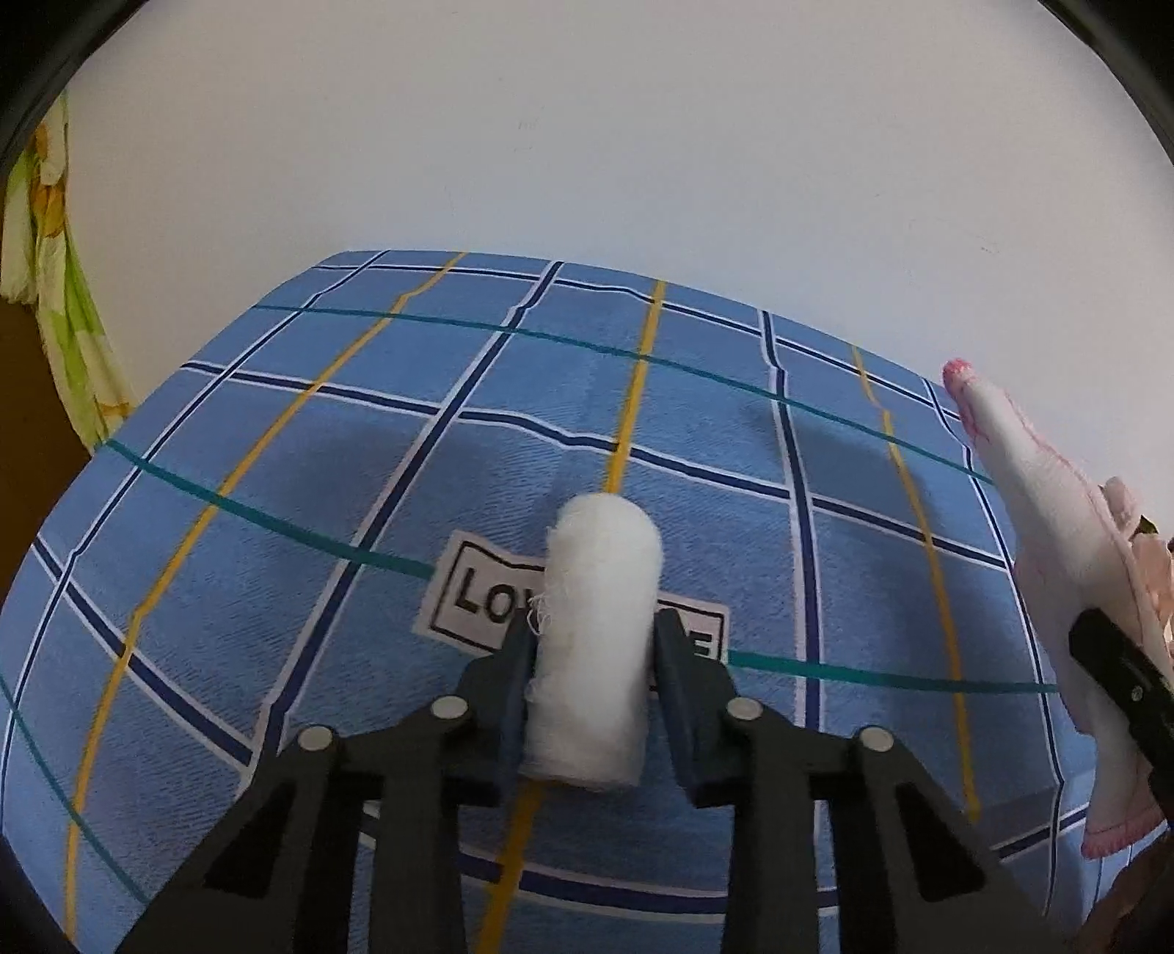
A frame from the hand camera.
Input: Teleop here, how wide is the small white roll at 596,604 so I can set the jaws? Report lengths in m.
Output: I'd say 0.026m.
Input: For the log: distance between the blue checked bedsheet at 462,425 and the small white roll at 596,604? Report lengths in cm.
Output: Looks like 10.2cm.
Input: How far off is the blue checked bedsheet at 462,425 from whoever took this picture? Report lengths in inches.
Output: Roughly 6.8in from the viewpoint.
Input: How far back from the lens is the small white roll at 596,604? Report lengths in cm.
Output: 10.5cm from the camera.
